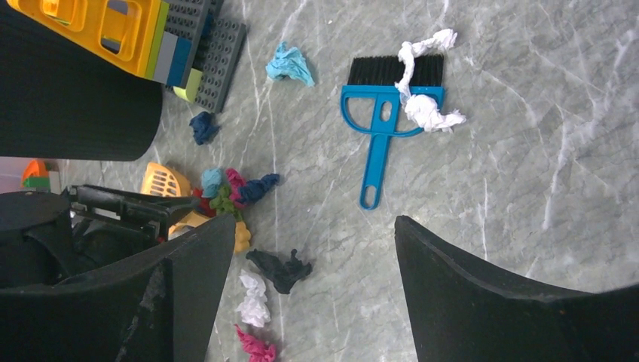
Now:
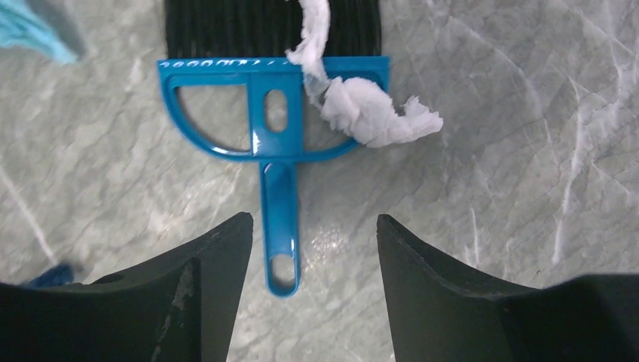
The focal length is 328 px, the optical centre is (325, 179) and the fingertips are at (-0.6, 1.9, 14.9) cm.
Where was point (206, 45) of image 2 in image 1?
[363, 80]
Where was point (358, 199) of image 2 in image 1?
[418, 162]
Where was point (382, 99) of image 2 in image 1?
[431, 104]
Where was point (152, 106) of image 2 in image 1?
[335, 106]
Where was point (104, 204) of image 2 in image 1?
[302, 148]
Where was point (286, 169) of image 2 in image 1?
[383, 139]
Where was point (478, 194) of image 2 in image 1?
[490, 169]
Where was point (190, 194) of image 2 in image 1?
[338, 148]
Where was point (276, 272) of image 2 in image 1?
[367, 197]
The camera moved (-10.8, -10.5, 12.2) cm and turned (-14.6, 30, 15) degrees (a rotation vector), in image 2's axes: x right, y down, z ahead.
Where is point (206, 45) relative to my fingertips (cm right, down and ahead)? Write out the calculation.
Same point in image 1: (363, 80)
Lens distortion: small
Without the rotation = (363, 80) rotated by (14.6, -30, -15) degrees = (128, -22)
Parallax in x = 128 - 206 = -78 px
Pixels from centre = 128 - 325 = -197 px
Depth = (focal length * move right - pixels from centre * move ahead) / parallax = (328 * (-10.8) - (-197) * 12.2) / (-78) = (-3542.4 - (-2403.4)) / (-78) = -1139 / (-78) = 14.6 cm
Right of the camera = (x - centre x) * depth / focal length = (206 - 325) * 14.6 / 328 = -5.3 cm
Down from the camera = (y - centre y) * depth / focal length = (45 - 179) * 14.6 / 328 = -6.0 cm
From the fingertips = (right, down, depth) - fingertips = (-5.3, -6.0, 14.6) - (-0.6, 1.9, 14.9) = (-4.7, -7.9, -0.3) cm
Between the fingers? no
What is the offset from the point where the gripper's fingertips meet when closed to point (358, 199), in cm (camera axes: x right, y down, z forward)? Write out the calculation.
Same point in image 1: (418, 162)
Lens distortion: small
Without the rotation = (418, 162) rotated by (14.6, -30, -15) degrees = (224, 73)
Parallax in x = 224 - 358 = -134 px
Pixels from centre = 224 - 325 = -101 px
Depth = (focal length * move right - pixels from centre * move ahead) / parallax = (328 * (-10.8) - (-101) * 12.2) / (-134) = (-3542.4 - (-1232.2)) / (-134) = -2310.2 / (-134) = 17.2 cm
Right of the camera = (x - centre x) * depth / focal length = (358 - 325) * 17.2 / 328 = 1.7 cm
Down from the camera = (y - centre y) * depth / focal length = (199 - 179) * 17.2 / 328 = 1.0 cm
From the fingertips = (right, down, depth) - fingertips = (1.7, 1.0, 17.2) - (-0.6, 1.9, 14.9) = (2.3, -0.9, 2.3) cm
Between the fingers? no
